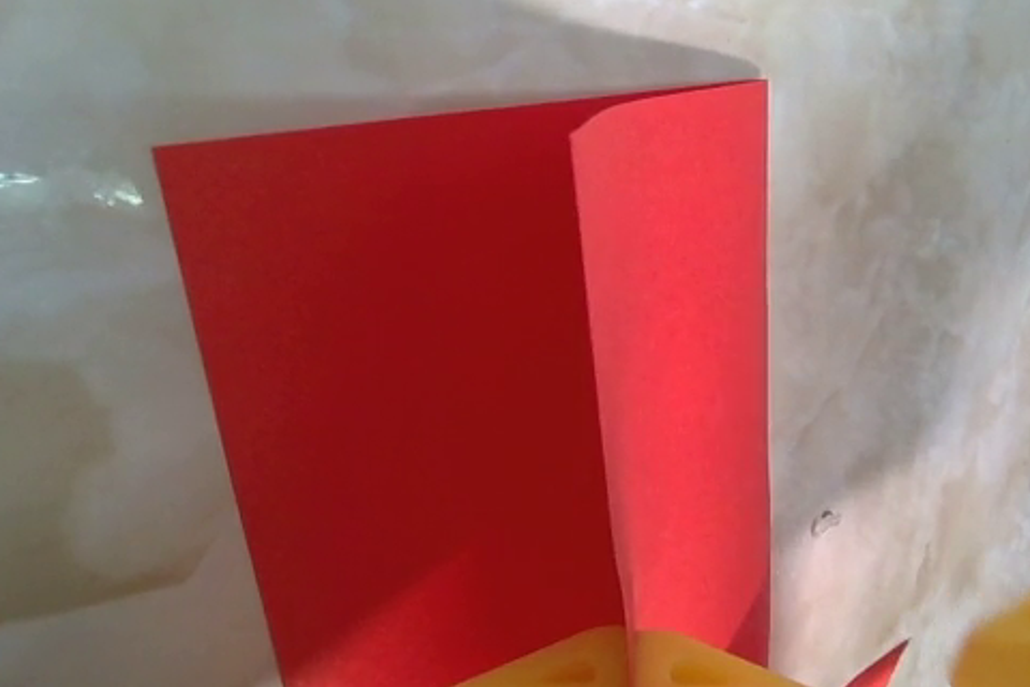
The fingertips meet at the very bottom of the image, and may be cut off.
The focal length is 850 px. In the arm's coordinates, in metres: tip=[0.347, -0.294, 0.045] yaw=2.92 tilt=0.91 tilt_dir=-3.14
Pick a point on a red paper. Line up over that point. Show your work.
Red paper: at (398, 400)
Going straight down, the gripper lands at: (466, 586)
Offset right in the image ≈ -0.009 m
Offset up in the image ≈ 0.028 m
Image right, in the arm's axes = (cos(yaw), sin(yaw)) = (cos(2.92), sin(2.92)) = (-0.976, 0.220)
Image up, in the arm's axes = (-sin(yaw), cos(yaw)) = (-0.220, -0.976)
Move = offset right × image right + offset up × image up = -0.009 × (-0.976, 0.220) + 0.028 × (-0.220, -0.976) = (0.003, -0.029) m
Goal = tip + move = (0.347, -0.294) + (0.003, -0.029) = (0.350, -0.323) m
Distance to move = √(0.003² + (-0.029)²) = 0.029 m
Already lined up (within 0.02 m)? 0.029 ≥ 0.02, so no
